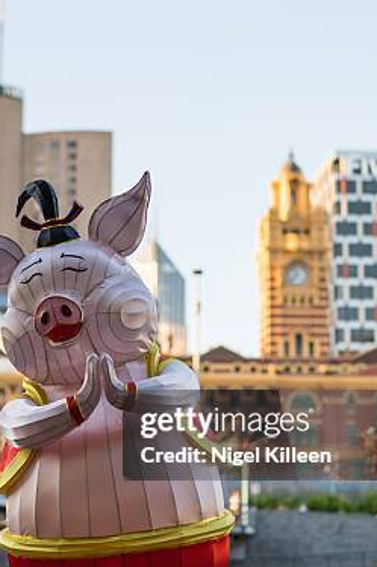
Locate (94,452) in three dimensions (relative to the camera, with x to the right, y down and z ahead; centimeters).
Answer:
(-70, 126, 1016)

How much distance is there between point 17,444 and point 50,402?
44cm

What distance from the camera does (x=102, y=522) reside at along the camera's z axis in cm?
1011

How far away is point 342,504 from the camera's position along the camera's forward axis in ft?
184

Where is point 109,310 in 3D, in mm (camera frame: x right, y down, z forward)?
(-598, 201, 10339)

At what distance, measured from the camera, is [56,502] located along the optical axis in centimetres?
1016

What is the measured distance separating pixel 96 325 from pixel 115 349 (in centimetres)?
25

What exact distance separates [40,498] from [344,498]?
4917 centimetres

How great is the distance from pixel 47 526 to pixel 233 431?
1570 millimetres

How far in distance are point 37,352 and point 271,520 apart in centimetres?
4393

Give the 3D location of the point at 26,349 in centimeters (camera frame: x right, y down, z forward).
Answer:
(-125, 51, 1049)

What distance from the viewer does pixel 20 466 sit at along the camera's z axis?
10.3 m

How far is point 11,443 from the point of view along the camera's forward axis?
10.4 metres

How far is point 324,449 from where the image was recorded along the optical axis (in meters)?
9.83

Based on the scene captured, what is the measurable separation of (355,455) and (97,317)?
2410 mm

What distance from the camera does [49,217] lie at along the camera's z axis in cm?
1093

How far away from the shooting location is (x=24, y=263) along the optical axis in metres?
10.7

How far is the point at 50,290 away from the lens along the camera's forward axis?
10.4 meters
